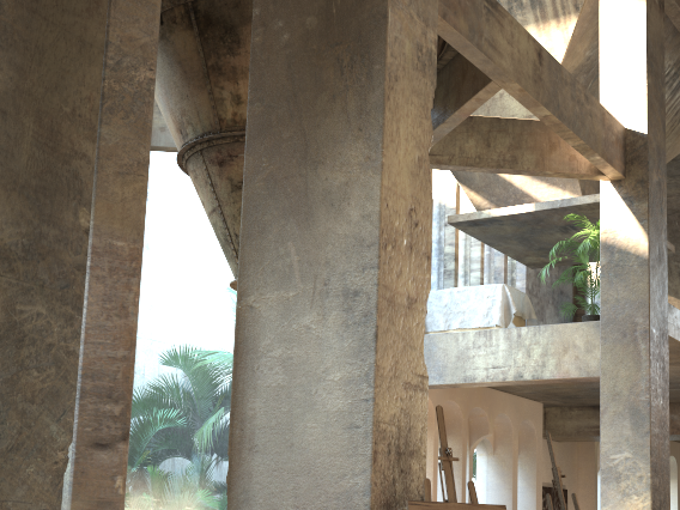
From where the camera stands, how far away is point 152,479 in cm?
4953

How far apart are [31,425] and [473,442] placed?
1073cm

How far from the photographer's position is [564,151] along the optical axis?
1285 centimetres

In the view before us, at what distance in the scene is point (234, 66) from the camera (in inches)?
381

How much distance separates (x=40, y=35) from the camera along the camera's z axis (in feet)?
29.4

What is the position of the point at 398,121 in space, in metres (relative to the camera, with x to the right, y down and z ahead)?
(0.36, -0.82, 6.62)

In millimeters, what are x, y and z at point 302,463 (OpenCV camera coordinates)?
(-226, 1252, 6231)

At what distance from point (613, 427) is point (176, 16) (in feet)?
22.1

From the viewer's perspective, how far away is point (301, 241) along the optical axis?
663cm

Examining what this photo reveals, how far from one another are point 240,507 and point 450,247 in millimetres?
12022

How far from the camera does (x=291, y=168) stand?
6.82 metres

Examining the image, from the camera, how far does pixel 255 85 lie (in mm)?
7162

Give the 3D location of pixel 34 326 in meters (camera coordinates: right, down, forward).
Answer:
(-2.45, 0.58, 8.53)

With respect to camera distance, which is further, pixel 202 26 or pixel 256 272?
pixel 202 26

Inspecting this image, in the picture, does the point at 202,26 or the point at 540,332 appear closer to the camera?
the point at 202,26

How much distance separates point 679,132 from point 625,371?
7.84 m

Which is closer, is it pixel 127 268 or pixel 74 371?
pixel 127 268

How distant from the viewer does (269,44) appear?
717cm

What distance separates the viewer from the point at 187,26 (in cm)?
980

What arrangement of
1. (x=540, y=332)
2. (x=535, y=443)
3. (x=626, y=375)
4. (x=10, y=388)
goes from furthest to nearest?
(x=535, y=443)
(x=540, y=332)
(x=626, y=375)
(x=10, y=388)

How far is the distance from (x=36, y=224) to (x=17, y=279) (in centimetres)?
51

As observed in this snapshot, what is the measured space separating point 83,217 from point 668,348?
26.8ft

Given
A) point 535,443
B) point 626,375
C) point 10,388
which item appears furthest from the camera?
point 535,443
